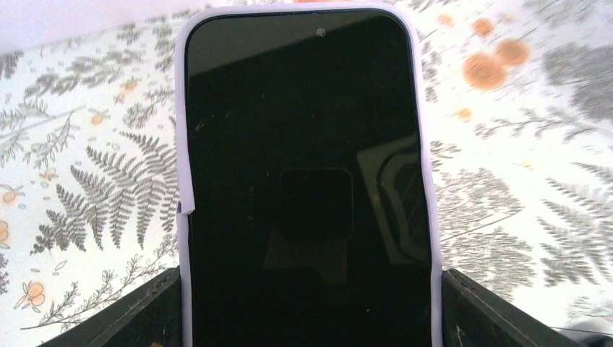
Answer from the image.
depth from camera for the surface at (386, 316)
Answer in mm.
86 millimetres
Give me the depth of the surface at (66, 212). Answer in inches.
9.6 inches
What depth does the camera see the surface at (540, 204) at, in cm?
25.4 centimetres
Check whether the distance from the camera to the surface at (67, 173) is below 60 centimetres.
yes
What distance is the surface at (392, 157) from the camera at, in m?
0.087 metres
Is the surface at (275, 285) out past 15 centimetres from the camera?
no
